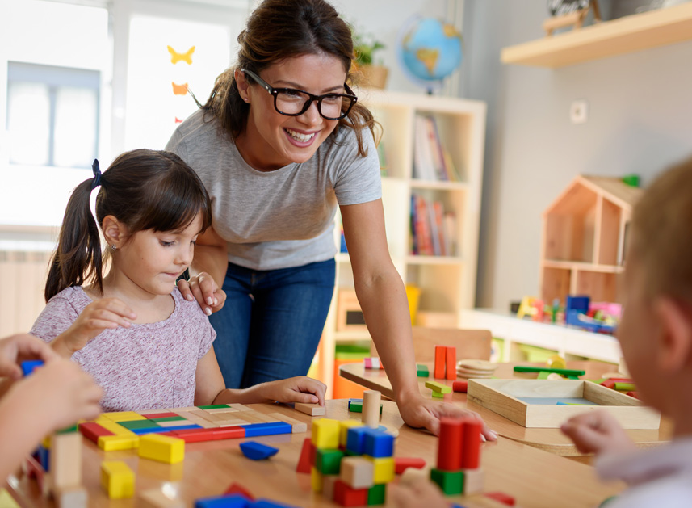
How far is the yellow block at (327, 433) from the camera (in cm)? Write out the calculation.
Endpoints: (325, 418), (325, 449)
Actual span ≈ 3.4 cm
Span in the image = 449 - 418 = 31 px
Focal length ≈ 690 px
Distance = focal length * actual span / span in the image = 690 * 3.4 / 31 = 75.7 cm
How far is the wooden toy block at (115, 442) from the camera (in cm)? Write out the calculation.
Endpoints: (97, 444), (139, 440)
Actual span ≈ 5.4 cm
Span in the image = sqrt((139 - 97)^2 + (444 - 440)^2) = 42 px
Distance = focal length * actual span / span in the image = 690 * 5.4 / 42 = 88.7 cm
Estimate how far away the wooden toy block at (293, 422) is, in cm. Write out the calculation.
Endpoints: (268, 413), (307, 429)
Actual span ≈ 6.2 cm
Span in the image = sqrt((307 - 268)^2 + (429 - 413)^2) = 42 px
Distance = focal length * actual span / span in the image = 690 * 6.2 / 42 = 101.9 cm
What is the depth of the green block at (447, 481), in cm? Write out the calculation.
Endpoints: (430, 479), (463, 479)
Actual span ≈ 3.6 cm
Span in the image = 463 - 430 = 33 px
Distance = focal length * actual span / span in the image = 690 * 3.6 / 33 = 75.3 cm
